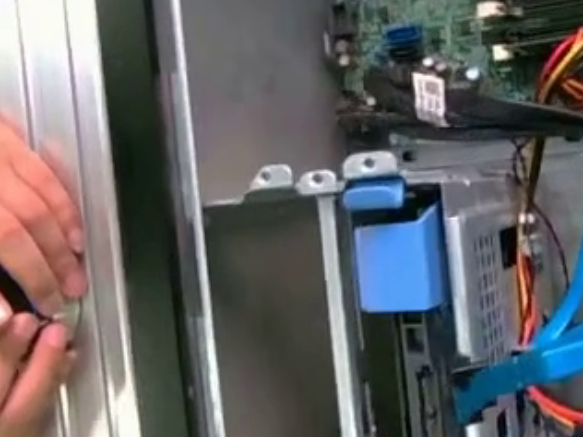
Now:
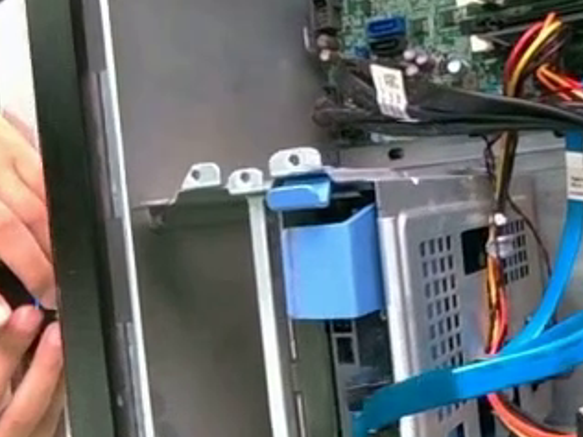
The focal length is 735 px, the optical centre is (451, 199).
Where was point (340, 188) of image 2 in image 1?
[407, 190]
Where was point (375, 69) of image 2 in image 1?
[417, 77]
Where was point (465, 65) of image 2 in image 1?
[483, 72]
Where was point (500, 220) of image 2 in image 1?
[531, 219]
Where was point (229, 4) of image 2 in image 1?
[262, 10]
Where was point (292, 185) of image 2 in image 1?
[367, 186]
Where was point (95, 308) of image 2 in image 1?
[167, 304]
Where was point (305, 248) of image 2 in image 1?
[376, 244]
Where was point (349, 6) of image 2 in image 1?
[366, 13]
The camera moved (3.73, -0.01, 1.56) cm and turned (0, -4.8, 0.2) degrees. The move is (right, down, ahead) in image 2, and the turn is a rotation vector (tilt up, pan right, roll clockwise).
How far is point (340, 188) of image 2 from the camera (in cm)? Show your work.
Match in image 1: (407, 190)
Lens distortion: small
Corrected for the turn = (407, 190) rotated by (0, 4.8, -0.2) degrees = (469, 190)
Disparity in x = 469 - 340 = 129 px
Pixels from centre = 469 - 451 = 18 px
Depth = (focal length × move right - pixels from centre × move ahead) / disparity = (735 × 3.73 - 18 × 1.56) / 129 = (2741.55 - 28.08) / 129 = 2713.47 / 129 = 21.0 cm
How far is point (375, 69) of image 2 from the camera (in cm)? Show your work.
Match in image 1: (417, 77)
Lens distortion: small
Corrected for the turn = (417, 77) rotated by (0, 4.8, -0.2) degrees = (478, 77)
Disparity in x = 478 - 375 = 103 px
Pixels from centre = 478 - 451 = 27 px
Depth = (focal length × move right - pixels from centre × move ahead) / disparity = (735 × 3.73 - 27 × 1.56) / 103 = (2741.55 - 42.12) / 103 = 2699.43 / 103 = 26.2 cm
